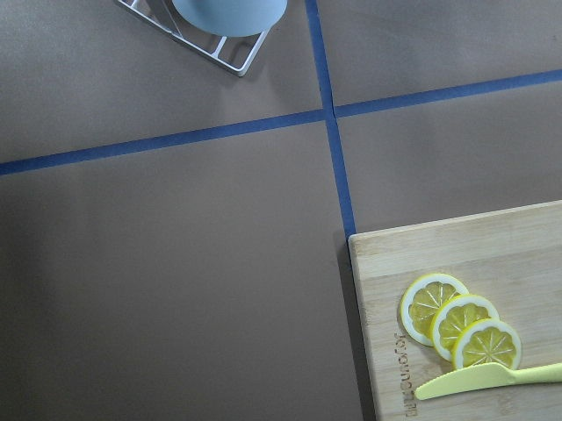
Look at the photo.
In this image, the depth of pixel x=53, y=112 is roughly 34cm.
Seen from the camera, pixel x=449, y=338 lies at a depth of 33cm.
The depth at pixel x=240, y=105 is 35cm.
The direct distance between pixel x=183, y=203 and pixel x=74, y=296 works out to 12cm.
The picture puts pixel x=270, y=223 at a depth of 35cm.
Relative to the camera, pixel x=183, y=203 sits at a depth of 35cm.
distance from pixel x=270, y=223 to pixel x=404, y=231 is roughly 11cm
